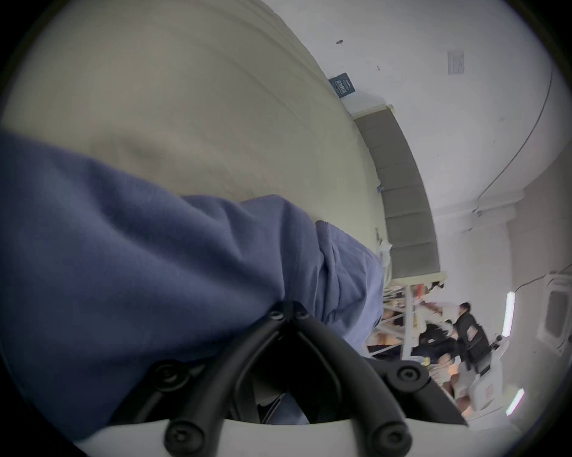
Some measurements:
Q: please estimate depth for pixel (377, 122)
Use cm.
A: 93.0 centimeters
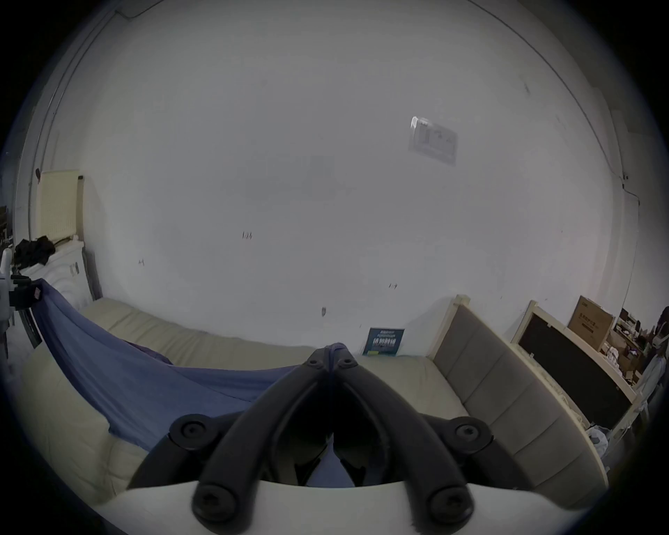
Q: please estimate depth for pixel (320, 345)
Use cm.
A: 87.9 centimeters
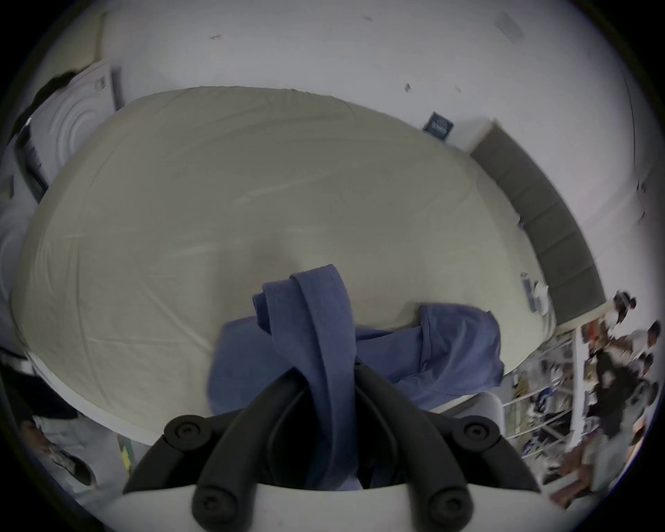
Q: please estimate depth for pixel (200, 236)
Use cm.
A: 22.7 centimeters
